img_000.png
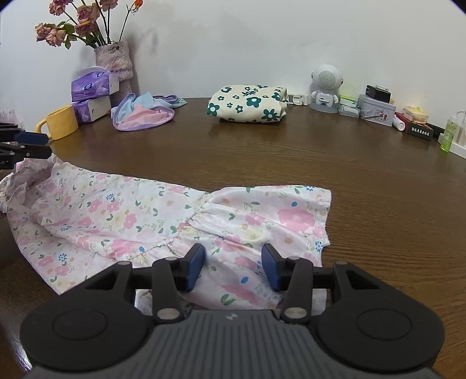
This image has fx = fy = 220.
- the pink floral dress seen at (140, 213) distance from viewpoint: 7.5 in
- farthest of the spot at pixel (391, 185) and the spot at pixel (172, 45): the spot at pixel (172, 45)
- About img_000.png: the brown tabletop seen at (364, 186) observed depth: 9.5 in
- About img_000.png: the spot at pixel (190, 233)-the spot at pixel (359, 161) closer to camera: the spot at pixel (190, 233)
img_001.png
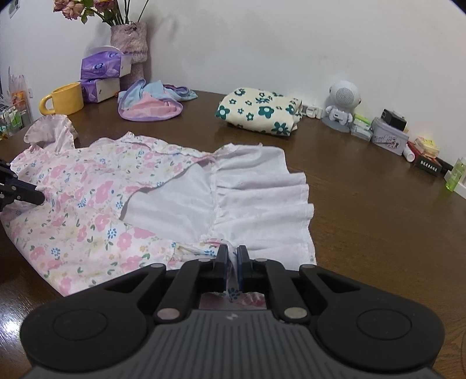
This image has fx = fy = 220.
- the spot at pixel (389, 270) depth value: 7.4 in
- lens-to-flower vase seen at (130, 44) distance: 19.5 in
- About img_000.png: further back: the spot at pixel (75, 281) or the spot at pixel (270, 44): the spot at pixel (270, 44)
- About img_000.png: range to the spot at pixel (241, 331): 1.9 in
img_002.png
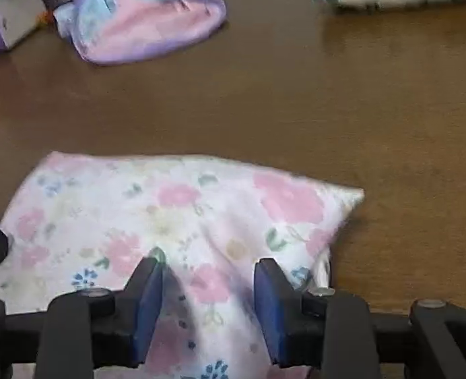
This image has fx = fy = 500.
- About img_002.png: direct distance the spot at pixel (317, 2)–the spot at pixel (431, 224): 11.7 in
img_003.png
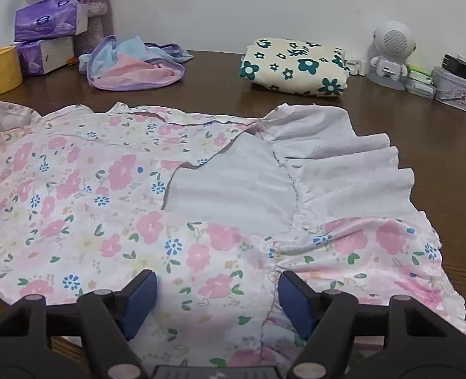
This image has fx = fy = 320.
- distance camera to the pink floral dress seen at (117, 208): 7.7 in
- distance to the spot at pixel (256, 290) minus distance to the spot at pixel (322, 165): -3.7 in
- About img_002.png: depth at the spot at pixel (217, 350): 5.1 in
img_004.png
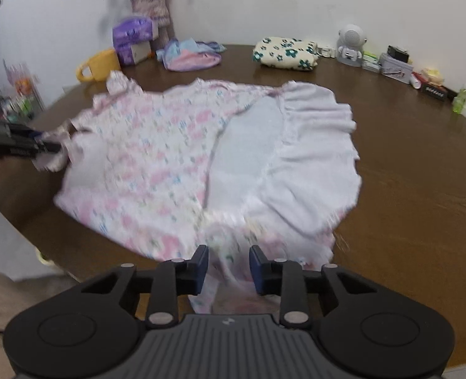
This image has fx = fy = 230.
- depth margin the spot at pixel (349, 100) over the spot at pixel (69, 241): 7.1 in
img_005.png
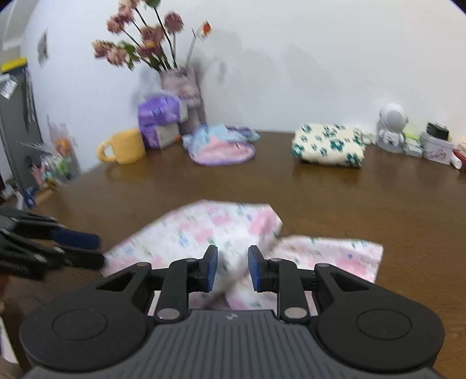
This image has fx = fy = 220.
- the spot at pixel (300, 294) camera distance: 2.6 in
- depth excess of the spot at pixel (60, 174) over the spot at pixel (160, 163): 33.1 in
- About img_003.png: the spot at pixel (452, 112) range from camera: 18.8 in
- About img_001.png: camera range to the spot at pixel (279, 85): 21.8 in
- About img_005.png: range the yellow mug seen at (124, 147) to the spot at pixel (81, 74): 41.1 in
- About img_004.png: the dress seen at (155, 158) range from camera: 11.5 in
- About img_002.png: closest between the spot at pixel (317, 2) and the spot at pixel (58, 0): the spot at pixel (317, 2)
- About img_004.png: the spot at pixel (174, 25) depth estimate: 27.7 in
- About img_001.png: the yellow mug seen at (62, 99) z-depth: 15.9 in
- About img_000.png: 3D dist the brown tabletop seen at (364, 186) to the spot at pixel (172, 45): 26.8 in
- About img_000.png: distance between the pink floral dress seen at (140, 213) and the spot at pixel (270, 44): 22.7 in
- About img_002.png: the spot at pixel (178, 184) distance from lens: 6.8 in
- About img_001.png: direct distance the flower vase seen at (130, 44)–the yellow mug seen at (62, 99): 10.5 in
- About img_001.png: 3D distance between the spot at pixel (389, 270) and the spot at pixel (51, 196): 15.5 in
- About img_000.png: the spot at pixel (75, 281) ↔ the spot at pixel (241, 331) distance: 6.3 in
